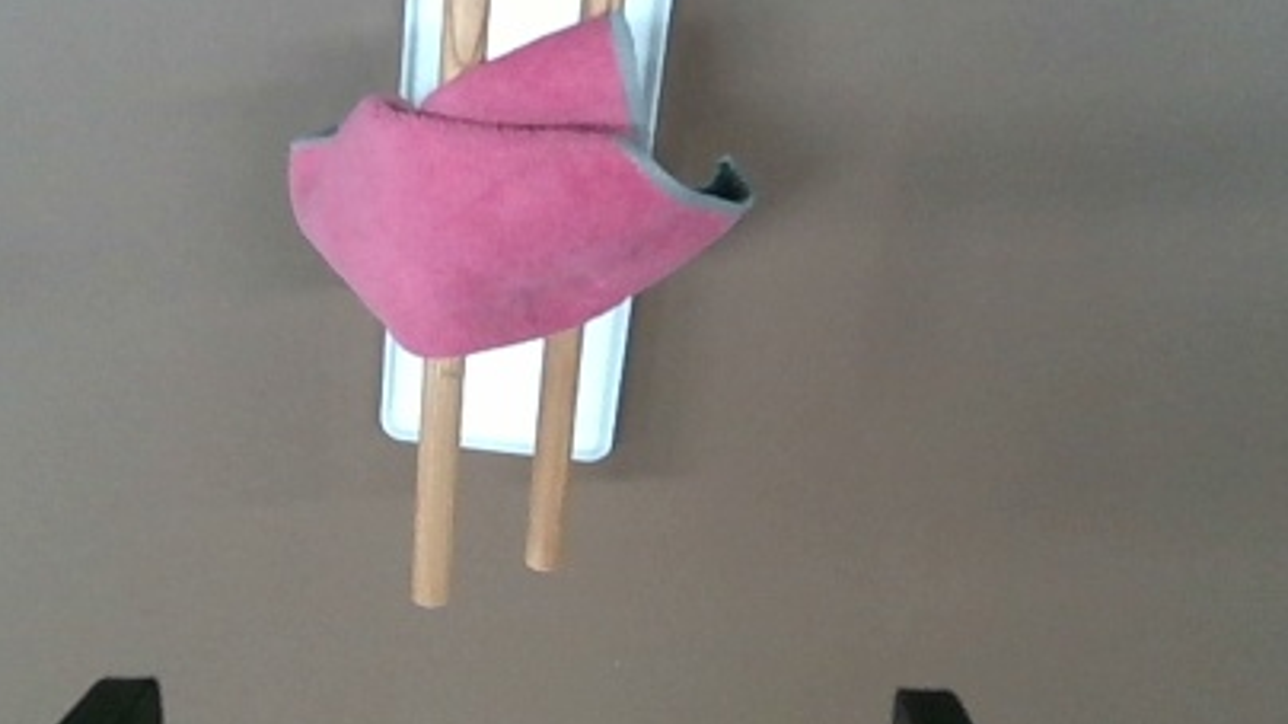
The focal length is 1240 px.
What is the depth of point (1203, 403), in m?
0.563
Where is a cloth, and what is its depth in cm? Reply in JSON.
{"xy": [489, 215], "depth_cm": 38.6}
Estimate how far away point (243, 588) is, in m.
0.605
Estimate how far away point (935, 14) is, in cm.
50.5
